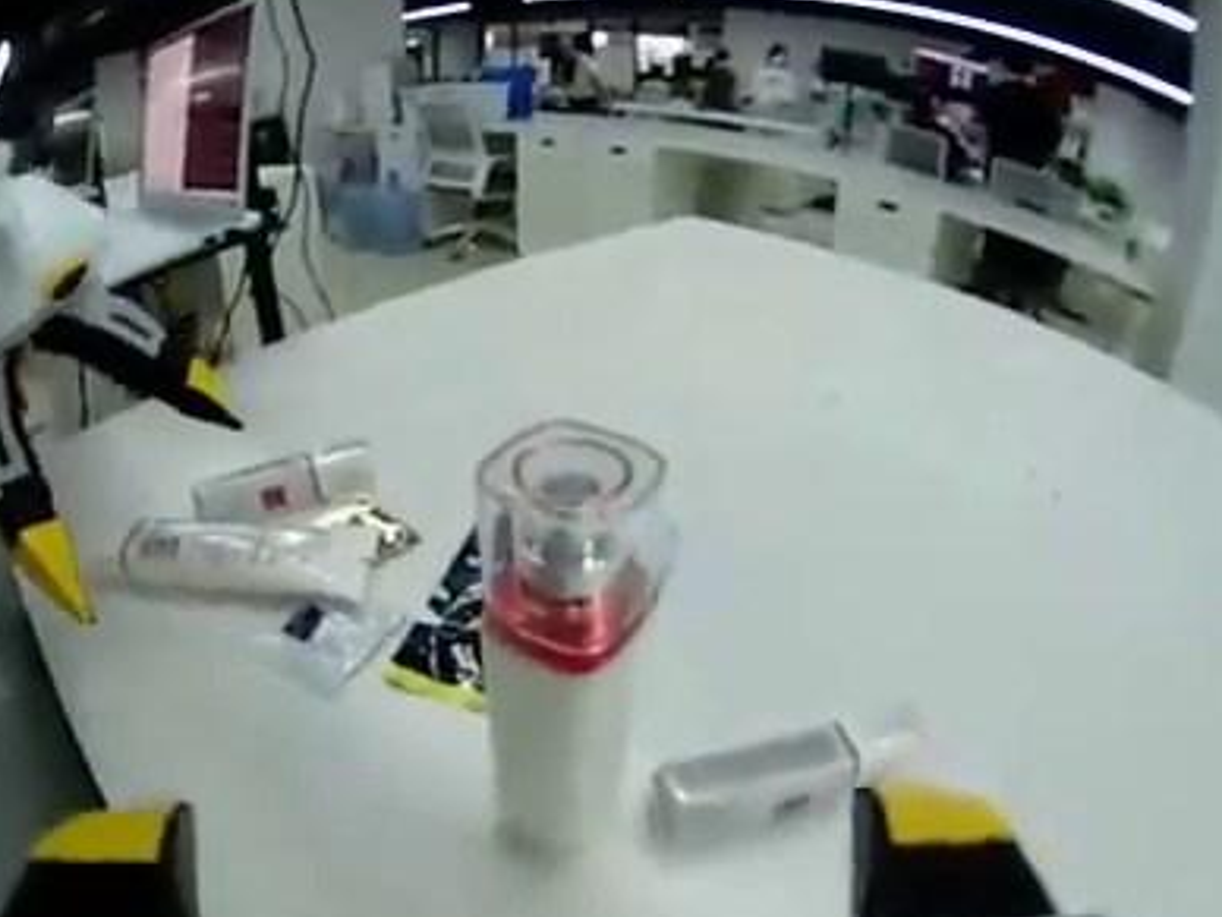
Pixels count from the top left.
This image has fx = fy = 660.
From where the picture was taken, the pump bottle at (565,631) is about 162mm away.
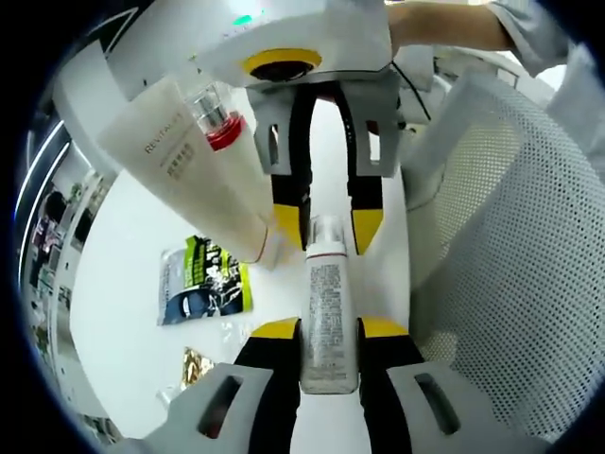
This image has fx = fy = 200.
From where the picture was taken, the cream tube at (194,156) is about 90mm away.
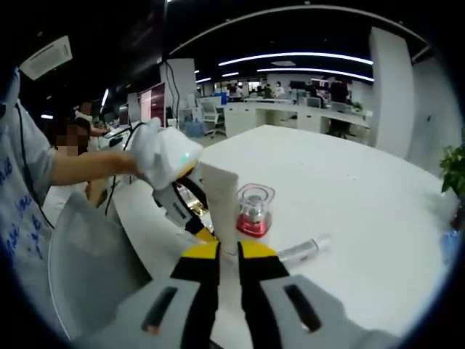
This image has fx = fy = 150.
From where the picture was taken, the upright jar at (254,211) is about 160mm away.
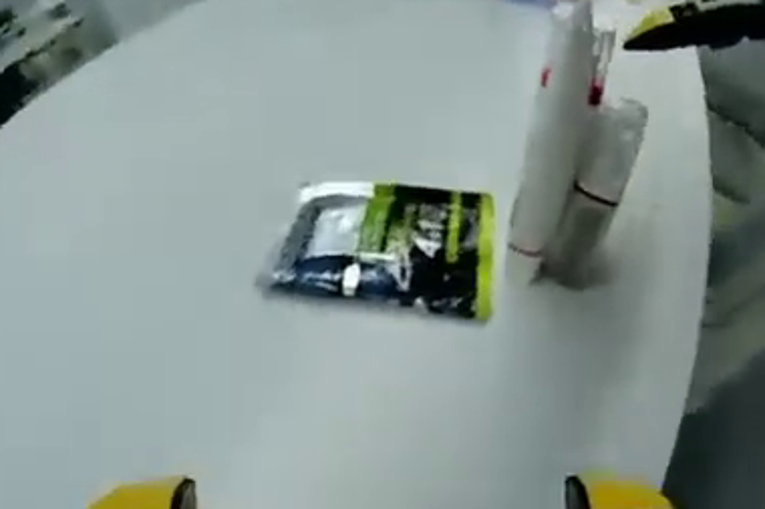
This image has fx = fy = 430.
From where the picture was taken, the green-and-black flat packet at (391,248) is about 301mm away.
